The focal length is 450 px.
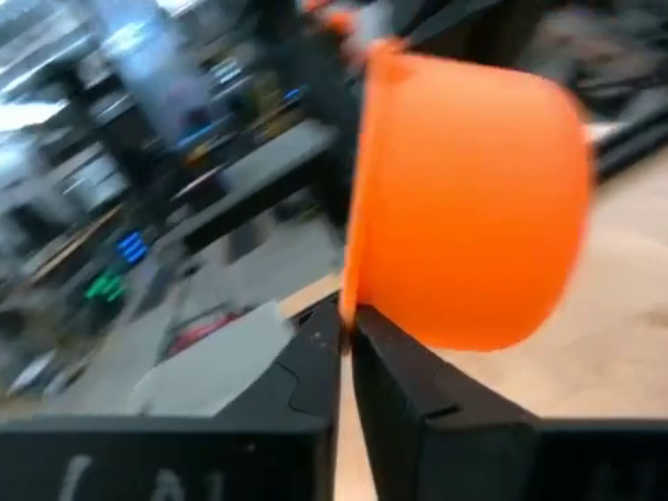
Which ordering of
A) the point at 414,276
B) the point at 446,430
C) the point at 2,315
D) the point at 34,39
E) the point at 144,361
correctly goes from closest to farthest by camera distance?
1. the point at 446,430
2. the point at 414,276
3. the point at 144,361
4. the point at 34,39
5. the point at 2,315

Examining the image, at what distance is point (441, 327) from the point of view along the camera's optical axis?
0.113 meters

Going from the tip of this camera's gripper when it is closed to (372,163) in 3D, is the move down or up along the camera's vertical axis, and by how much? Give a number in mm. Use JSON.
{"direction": "up", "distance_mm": 39}

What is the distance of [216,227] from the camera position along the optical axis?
91.1 cm

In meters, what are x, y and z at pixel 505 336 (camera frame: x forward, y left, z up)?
(0.116, -0.043, -0.022)

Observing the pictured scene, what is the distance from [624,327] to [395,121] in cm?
34.1

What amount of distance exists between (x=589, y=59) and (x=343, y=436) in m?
0.334

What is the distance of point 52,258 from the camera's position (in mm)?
3804

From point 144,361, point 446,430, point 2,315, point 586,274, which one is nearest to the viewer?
point 446,430

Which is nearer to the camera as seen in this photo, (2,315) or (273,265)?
(273,265)

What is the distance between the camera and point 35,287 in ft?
12.300

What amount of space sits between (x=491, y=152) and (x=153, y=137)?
902 mm

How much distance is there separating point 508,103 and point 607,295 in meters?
0.352

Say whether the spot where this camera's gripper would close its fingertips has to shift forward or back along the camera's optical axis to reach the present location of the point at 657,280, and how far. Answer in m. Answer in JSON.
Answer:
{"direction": "forward", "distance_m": 0.273}

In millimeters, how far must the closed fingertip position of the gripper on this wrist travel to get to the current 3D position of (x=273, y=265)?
3279

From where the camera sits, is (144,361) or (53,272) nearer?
(144,361)

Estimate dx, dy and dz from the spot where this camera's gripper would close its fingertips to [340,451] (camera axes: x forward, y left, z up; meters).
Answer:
(0.277, -0.002, -0.153)

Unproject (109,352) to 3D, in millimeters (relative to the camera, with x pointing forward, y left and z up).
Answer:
(3656, 1898, -863)

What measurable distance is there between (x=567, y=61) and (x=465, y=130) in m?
0.167

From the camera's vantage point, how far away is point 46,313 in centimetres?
380.9

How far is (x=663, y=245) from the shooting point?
41.4 centimetres

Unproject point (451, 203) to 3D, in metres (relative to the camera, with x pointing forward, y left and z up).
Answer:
(0.101, -0.026, 0.010)

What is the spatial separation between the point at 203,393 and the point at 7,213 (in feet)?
13.593

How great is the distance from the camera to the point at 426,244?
0.103 metres

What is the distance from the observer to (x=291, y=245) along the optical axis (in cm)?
354.1

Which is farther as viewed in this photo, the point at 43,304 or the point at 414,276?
the point at 43,304

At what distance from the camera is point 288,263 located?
10.554 ft
